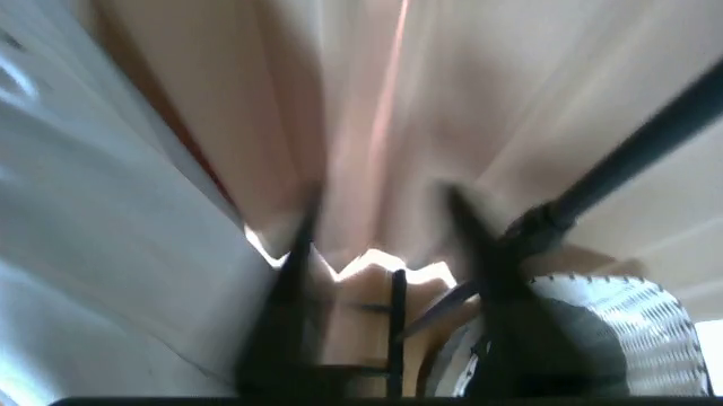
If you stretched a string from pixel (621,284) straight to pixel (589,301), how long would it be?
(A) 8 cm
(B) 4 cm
(A)
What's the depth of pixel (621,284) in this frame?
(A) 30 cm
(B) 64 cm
(B)
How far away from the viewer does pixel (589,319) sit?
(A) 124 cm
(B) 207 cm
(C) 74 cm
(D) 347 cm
(C)
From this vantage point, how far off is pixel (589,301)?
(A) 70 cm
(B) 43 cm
(A)
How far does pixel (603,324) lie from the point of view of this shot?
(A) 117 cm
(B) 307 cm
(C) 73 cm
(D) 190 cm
(C)
